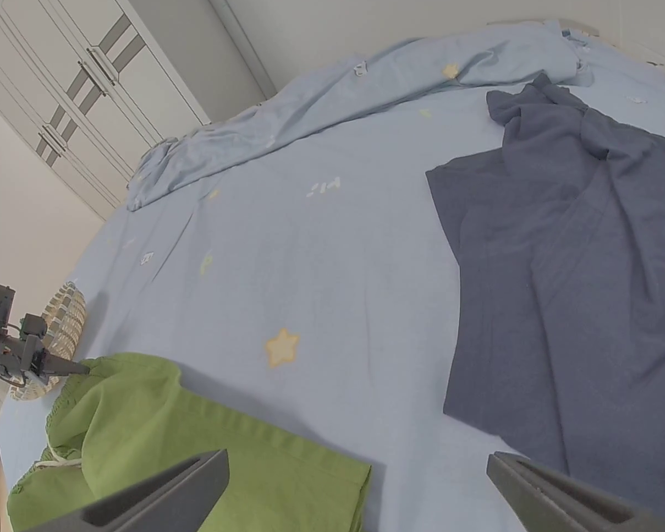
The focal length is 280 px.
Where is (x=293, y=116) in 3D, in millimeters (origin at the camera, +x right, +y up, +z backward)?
(-83, 318, -586)

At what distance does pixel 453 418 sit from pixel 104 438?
310 millimetres

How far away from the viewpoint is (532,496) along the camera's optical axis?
49 millimetres

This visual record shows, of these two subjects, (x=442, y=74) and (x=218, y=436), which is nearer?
(x=218, y=436)

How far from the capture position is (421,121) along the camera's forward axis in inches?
16.86

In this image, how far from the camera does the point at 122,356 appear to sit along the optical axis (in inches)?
11.83

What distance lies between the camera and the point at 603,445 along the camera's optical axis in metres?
0.090

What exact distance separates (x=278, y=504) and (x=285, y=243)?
0.878 feet

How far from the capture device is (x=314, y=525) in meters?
0.125

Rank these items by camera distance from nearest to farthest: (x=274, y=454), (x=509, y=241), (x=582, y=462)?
1. (x=582, y=462)
2. (x=274, y=454)
3. (x=509, y=241)

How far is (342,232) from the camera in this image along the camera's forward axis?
313 millimetres

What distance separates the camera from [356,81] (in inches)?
21.66

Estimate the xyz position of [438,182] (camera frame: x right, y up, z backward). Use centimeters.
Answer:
(11.3, 9.3, -30.0)

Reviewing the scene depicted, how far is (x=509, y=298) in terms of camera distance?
179 millimetres

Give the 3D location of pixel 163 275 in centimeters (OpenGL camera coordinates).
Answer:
(-28.3, -0.8, -44.3)

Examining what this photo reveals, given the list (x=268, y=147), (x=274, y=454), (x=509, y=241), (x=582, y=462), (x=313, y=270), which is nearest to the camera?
(x=582, y=462)

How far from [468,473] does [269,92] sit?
1.843 m

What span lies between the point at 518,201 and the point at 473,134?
0.172 metres

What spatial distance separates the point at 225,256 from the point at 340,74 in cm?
50.4

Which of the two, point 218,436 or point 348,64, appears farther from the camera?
point 348,64

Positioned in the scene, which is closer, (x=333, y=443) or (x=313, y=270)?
(x=333, y=443)

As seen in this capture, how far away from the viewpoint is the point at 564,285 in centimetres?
16.1

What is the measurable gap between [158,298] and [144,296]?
54 millimetres
